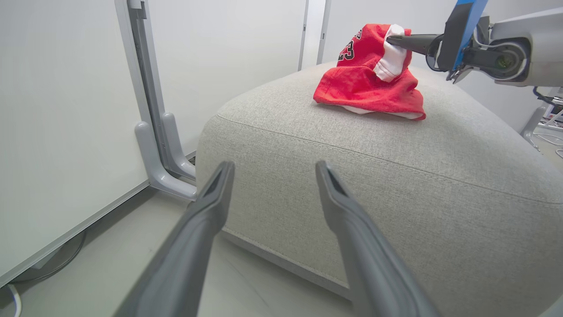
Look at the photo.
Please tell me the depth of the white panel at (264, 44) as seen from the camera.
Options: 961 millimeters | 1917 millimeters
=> 961 millimeters
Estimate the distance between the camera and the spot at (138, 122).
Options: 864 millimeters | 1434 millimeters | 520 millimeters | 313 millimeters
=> 520 millimeters
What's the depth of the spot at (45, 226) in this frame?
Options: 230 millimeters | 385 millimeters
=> 385 millimeters
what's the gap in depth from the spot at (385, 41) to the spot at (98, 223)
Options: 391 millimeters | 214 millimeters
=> 214 millimeters
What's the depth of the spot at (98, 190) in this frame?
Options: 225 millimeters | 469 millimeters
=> 469 millimeters
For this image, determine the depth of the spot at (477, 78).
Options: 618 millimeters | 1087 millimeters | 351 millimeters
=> 1087 millimeters
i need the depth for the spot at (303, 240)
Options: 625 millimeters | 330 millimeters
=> 330 millimeters
